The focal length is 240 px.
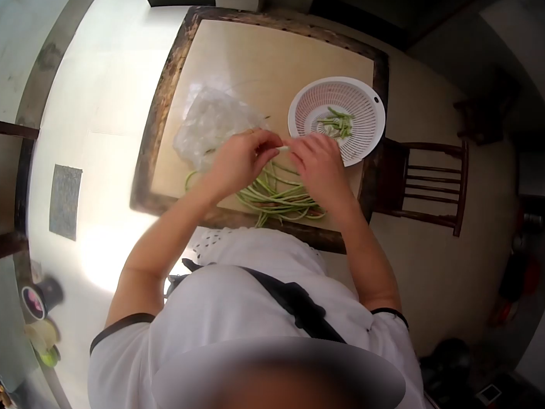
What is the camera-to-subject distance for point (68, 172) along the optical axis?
1142 millimetres

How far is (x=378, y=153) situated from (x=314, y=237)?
330mm

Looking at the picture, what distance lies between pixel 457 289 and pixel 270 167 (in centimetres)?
287.3

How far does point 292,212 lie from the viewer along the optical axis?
65.4 cm

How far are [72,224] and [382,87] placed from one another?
186.4cm

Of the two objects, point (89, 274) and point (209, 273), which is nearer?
point (209, 273)

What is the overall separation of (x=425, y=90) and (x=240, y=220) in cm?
191.8

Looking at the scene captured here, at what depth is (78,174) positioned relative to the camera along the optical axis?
1.155 meters

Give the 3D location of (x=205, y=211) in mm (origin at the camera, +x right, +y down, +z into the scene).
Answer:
(-90, 9, 312)

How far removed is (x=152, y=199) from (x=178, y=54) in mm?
462

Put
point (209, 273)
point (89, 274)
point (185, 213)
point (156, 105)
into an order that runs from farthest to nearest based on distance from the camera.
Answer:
point (89, 274) → point (156, 105) → point (185, 213) → point (209, 273)

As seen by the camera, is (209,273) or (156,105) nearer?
(209,273)

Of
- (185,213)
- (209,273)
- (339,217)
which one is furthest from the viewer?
(339,217)

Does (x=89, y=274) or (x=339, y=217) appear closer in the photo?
(x=339, y=217)

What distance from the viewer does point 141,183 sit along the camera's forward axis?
613mm

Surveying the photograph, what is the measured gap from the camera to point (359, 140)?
62.0 cm

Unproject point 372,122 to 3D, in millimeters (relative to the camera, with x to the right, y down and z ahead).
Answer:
(282, -226, 592)

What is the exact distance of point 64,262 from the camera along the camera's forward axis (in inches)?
45.98

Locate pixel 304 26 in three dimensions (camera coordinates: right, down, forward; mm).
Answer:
(122, -605, 633)

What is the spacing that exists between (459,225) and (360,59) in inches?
29.35

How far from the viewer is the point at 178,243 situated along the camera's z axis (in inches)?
12.29

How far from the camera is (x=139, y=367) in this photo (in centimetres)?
14.0

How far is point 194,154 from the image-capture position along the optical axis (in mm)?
520
